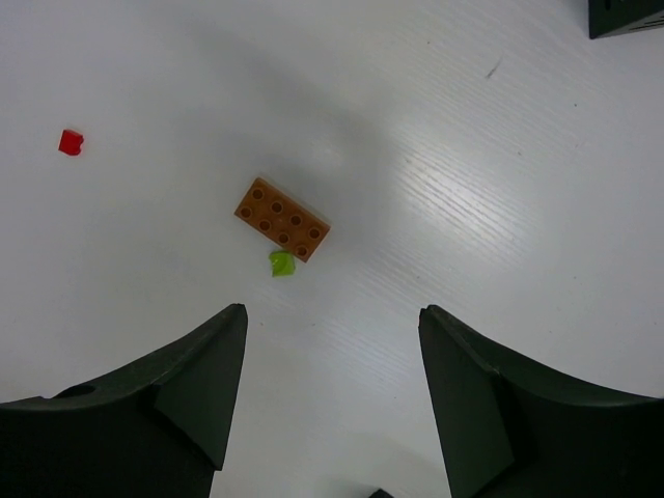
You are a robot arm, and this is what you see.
- Does the orange-brown plate fit in 0.54 in of space side to side? True or false?
- false
- How big is the orange-brown plate along its longest side? Reply in plain English.
- Probably 2.5 in.
- Tell me how far it is between the black basket near column 626, row 16 and the orange-brown plate near column 282, row 218. Reply in plain English.
- roughly 9.3 in
- What is the depth value of the yellow-green chip? Reply in plain English.
- The camera is 11.9 in from the yellow-green chip.
- What's the distance from my viewpoint to the orange-brown plate? Reply in plain English.
- Close to 11.5 in.
